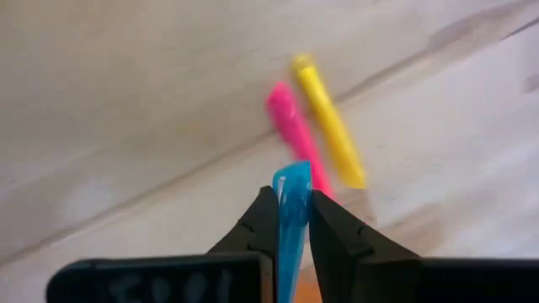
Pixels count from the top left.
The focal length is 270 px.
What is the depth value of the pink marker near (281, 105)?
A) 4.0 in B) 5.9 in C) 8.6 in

B) 5.9 in

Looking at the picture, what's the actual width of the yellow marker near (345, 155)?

0.5 in

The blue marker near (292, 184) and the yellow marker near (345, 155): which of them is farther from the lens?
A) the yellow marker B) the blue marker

A) the yellow marker

